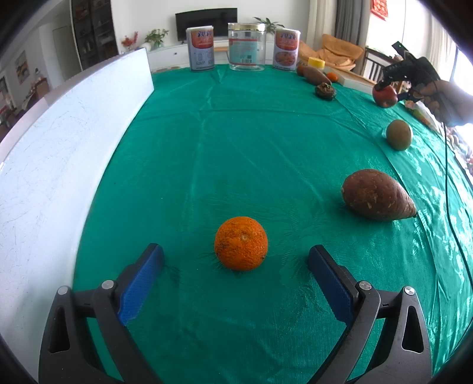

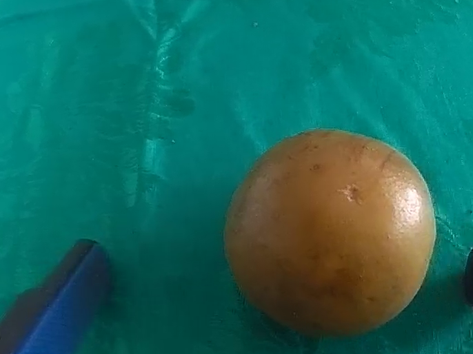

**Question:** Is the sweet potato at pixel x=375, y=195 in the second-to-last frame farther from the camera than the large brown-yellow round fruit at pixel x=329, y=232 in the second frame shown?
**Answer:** yes

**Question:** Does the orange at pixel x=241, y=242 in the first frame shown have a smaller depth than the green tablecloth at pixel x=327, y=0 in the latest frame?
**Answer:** yes

